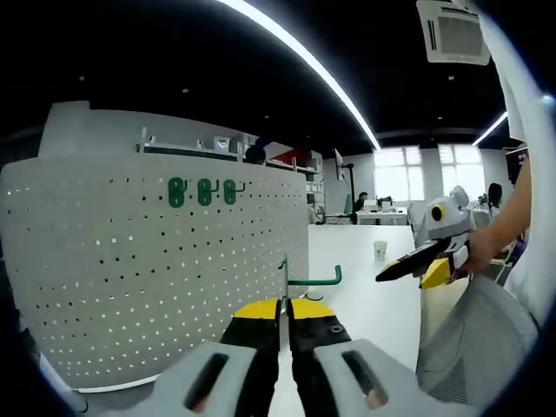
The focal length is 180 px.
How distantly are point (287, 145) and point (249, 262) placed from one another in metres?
4.741

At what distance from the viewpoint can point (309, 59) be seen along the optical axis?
150.5 cm

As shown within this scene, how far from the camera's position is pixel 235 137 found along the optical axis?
117.03 inches

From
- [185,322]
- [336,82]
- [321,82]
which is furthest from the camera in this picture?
[321,82]

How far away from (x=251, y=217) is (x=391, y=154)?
6.230m

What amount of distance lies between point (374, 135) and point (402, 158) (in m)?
1.645

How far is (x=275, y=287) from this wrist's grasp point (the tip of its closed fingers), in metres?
0.326

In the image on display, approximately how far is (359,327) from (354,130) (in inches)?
186.38

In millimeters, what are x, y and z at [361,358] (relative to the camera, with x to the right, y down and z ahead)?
(28, 51, 45)

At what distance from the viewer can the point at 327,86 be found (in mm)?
2282

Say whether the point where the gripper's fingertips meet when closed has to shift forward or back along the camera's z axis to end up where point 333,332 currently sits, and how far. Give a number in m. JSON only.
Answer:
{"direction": "back", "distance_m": 0.061}

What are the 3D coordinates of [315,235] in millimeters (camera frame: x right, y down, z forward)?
(288, 193, 1501)

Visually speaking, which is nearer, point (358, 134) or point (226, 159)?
point (226, 159)

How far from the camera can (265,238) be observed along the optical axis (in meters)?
0.395

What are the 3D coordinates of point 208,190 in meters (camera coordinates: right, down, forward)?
(-0.120, -0.036, 0.285)

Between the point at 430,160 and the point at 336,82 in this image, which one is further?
the point at 430,160

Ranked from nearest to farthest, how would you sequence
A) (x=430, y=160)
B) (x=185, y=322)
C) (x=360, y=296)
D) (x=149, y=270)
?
(x=149, y=270)
(x=185, y=322)
(x=360, y=296)
(x=430, y=160)

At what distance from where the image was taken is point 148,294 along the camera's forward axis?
19.5 cm

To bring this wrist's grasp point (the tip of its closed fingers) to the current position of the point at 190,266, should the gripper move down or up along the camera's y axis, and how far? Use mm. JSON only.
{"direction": "down", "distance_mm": 34}

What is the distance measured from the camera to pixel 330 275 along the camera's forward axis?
2.199ft

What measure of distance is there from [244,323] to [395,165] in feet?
20.737

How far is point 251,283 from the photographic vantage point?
360 mm

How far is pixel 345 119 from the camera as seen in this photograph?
3.530 m

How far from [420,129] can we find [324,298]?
5.387 meters

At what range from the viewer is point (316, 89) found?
8.131 feet

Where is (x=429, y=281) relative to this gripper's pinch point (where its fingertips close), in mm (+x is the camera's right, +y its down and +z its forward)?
(159, 22, 11)
